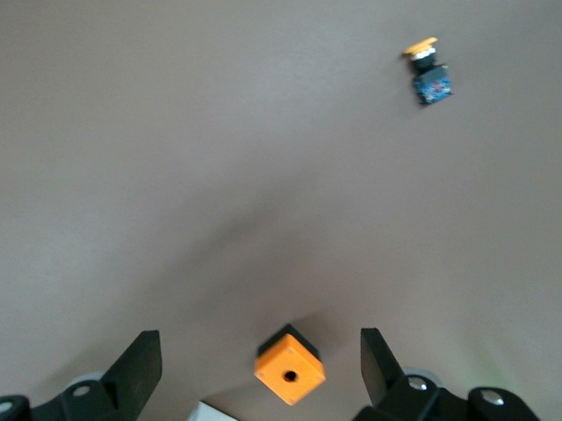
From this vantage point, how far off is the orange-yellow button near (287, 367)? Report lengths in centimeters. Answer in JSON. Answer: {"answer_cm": 49.7}
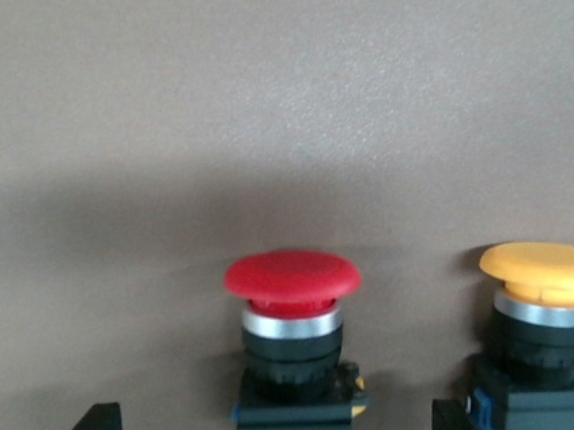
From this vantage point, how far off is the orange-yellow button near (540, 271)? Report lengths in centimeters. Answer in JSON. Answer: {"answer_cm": 14.5}
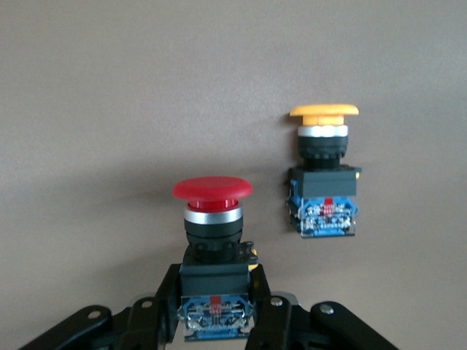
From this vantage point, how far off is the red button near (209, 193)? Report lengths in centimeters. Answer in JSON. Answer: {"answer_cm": 12.7}
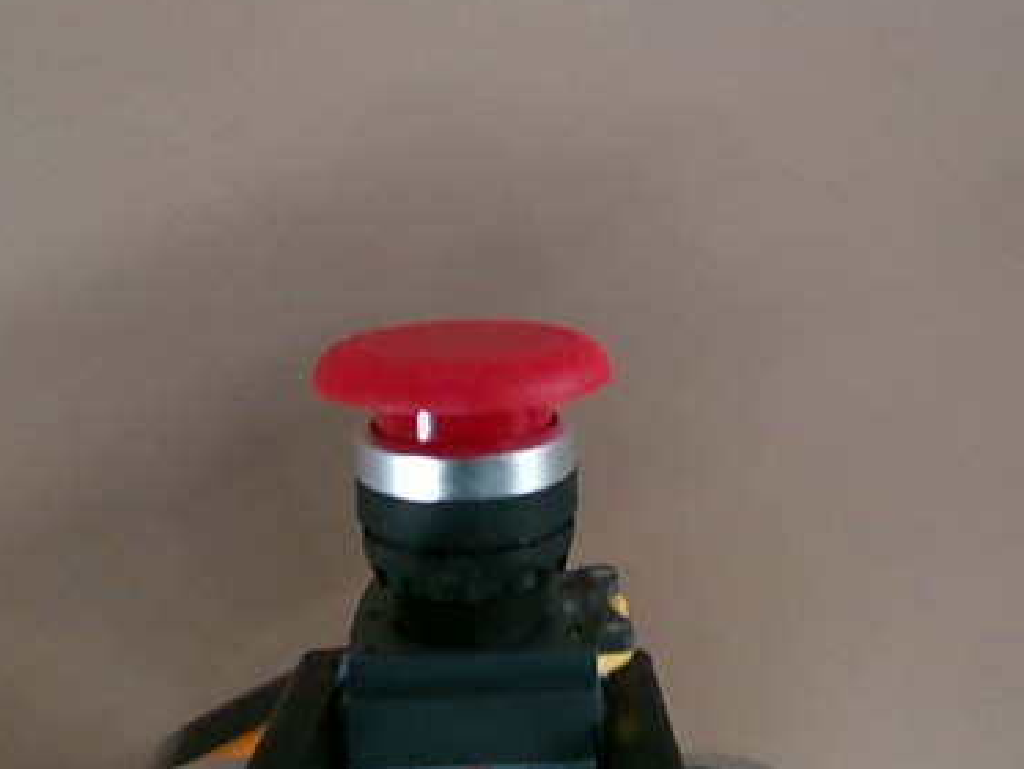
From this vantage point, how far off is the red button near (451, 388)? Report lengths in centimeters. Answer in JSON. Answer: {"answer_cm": 12.8}
